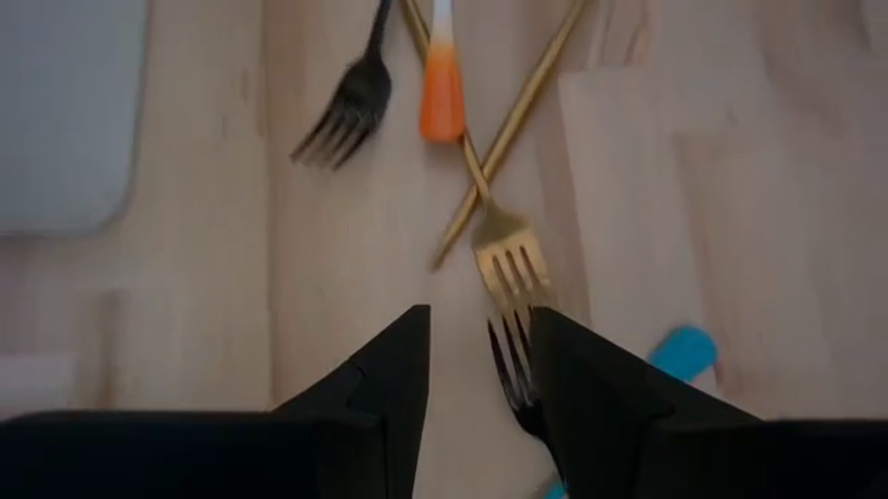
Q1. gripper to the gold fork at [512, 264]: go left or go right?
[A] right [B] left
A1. [A] right

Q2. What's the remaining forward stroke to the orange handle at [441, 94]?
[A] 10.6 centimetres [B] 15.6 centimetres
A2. [A] 10.6 centimetres

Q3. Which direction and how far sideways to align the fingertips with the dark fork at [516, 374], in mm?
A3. right by 18 millimetres

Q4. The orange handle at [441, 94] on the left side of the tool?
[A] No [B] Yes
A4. [B] Yes

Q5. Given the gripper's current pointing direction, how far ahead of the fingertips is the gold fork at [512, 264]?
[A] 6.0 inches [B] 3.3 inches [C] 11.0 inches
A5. [B] 3.3 inches

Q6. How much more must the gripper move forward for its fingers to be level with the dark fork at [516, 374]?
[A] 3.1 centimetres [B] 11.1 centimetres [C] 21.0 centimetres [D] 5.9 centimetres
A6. [D] 5.9 centimetres

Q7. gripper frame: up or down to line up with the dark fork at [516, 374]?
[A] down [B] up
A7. [A] down

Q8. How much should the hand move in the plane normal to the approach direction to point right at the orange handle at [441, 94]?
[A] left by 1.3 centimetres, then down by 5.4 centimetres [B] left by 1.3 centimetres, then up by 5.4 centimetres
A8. [B] left by 1.3 centimetres, then up by 5.4 centimetres

